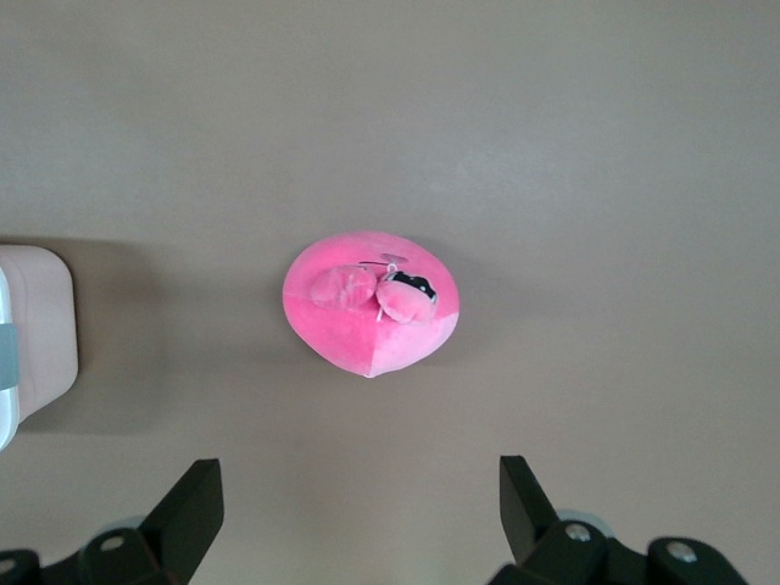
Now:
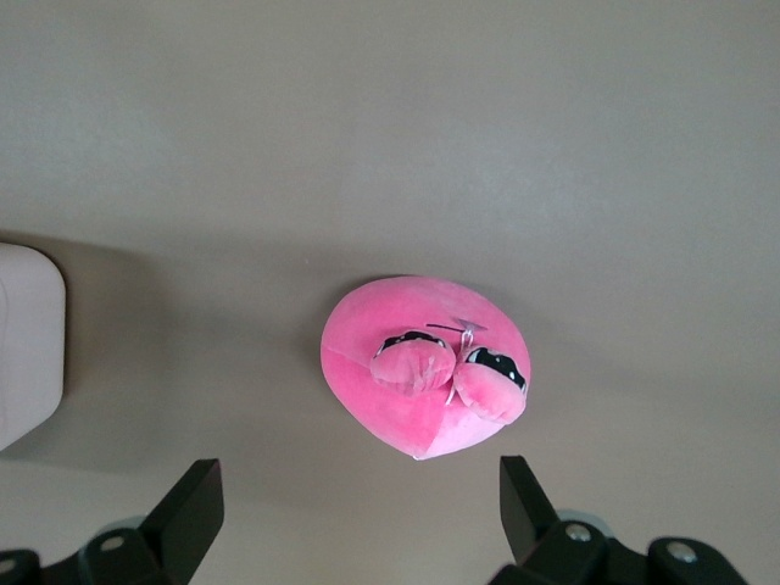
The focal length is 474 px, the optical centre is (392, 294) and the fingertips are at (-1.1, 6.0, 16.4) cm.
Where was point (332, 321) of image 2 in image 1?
[289, 274]
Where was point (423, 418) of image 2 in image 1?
[361, 335]
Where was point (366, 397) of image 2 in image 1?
[317, 326]
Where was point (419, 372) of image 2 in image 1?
[342, 287]
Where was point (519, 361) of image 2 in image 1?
[440, 285]
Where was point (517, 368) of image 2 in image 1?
[430, 285]
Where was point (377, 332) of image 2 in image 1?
[319, 272]
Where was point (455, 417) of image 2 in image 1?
[386, 331]
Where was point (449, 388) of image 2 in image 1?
[376, 306]
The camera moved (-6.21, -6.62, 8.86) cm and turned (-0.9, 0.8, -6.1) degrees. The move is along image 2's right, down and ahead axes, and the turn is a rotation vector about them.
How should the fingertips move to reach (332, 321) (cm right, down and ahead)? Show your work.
Match in image 1: (289, 274)
Lens distortion: small
Without the rotation = (289, 274) rotated by (0.9, -0.8, 6.1) degrees = (285, 255)
Parallax in y = 255 − 321 = -66 px
Pixels from centre = 255 − 294 = -39 px
Depth = (focal length × move down − pixels from centre × move ahead) / parallax = (474 × (-6.62) − (-39) × 8.86) / (-66) = (-3137.88 − (-345.54)) / (-66) = -2792.34 / (-66) = 42.3 cm
Right of the camera = (x − centre x) × depth / focal length = (332 − 392) × 42.3 / 474 = -5.4 cm
Down from the camera = (y − centre y) × depth / focal length = (321 − 294) × 42.3 / 474 = 2.4 cm
Offset = (right, down, depth) − fingertips = (-5.4, 2.4, 42.3) − (-1.1, 6.0, 16.4) = (-4.3, -3.6, 25.9) cm
Is that point where the fingertips would close? no
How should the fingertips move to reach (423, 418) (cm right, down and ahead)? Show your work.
Match in image 1: (361, 335)
Lens distortion: small
Without the rotation = (361, 335) rotated by (0.9, -0.8, 6.1) degrees = (351, 324)
Parallax in y = 324 − 418 = -94 px
Pixels from centre = 324 − 294 = 30 px
Depth = (focal length × move down − pixels from centre × move ahead) / parallax = (474 × (-6.62) − 30 × 8.86) / (-94) = (-3137.88 − 265.8) / (-94) = -3403.68 / (-94) = 36.2 cm
Right of the camera = (x − centre x) × depth / focal length = (423 − 392) × 36.2 / 474 = 2.4 cm
Down from the camera = (y − centre y) × depth / focal length = (418 − 294) × 36.2 / 474 = 9.5 cm
Offset = (right, down, depth) − fingertips = (2.4, 9.5, 36.2) − (-1.1, 6.0, 16.4) = (3.5, 3.5, 19.8) cm
Is that point where the fingertips would close? no
